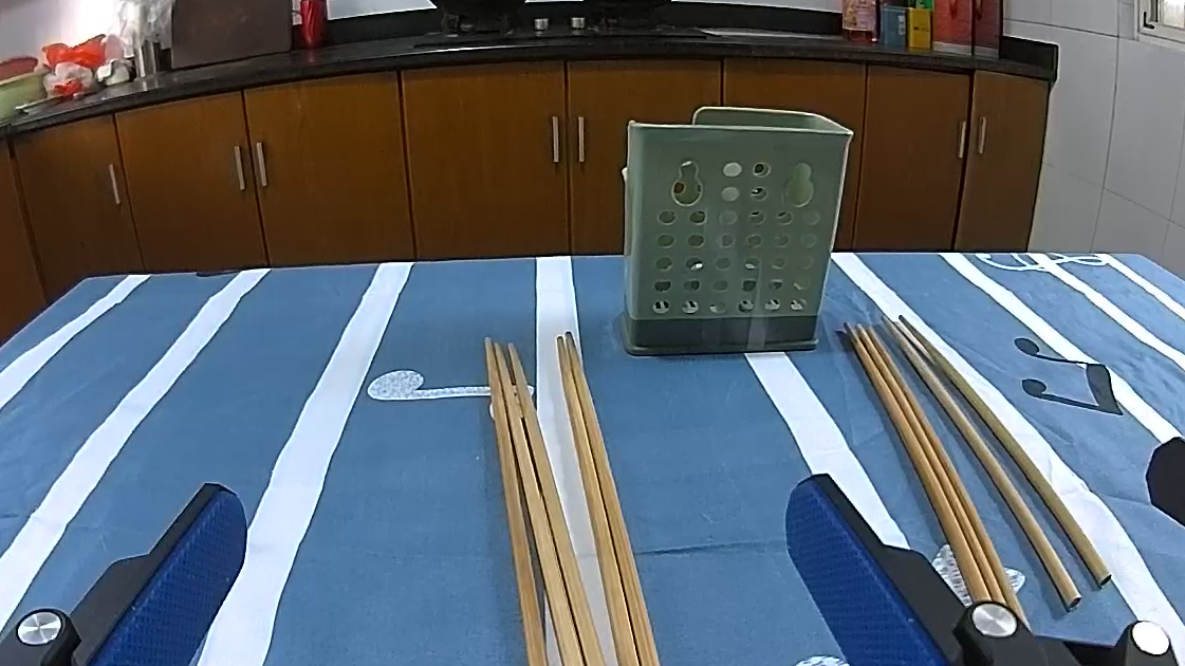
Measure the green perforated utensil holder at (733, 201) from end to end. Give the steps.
Real span ≈ 15.3 cm
Opposite edges: (733, 351), (740, 107)
Span in pixels = √((740 − 733)² + (351 − 107)²) = 244 px
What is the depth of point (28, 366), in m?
0.397
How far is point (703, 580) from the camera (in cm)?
23.3
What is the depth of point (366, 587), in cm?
23.7
